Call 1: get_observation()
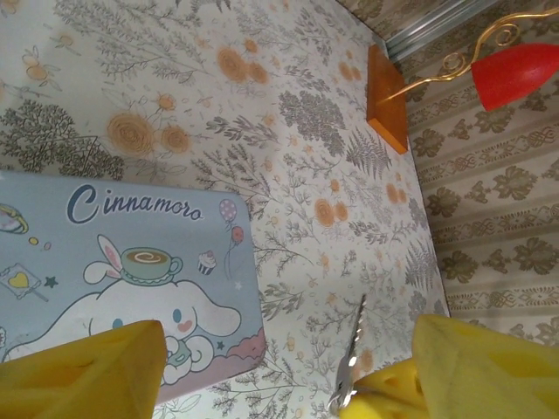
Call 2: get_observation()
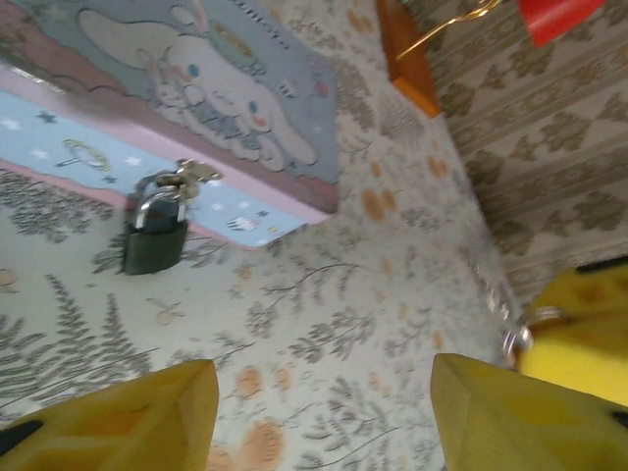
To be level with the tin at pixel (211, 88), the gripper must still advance 12.8 centimeters.
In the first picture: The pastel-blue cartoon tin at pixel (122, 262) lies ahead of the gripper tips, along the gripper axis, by 9.0 centimeters.
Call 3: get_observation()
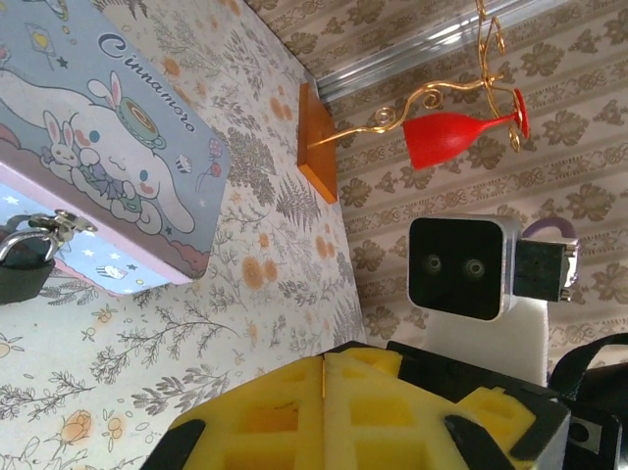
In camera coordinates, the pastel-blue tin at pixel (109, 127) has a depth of 21.9 centimeters.
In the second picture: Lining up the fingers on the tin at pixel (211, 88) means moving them 5.4 centimeters left and 5.6 centimeters up.
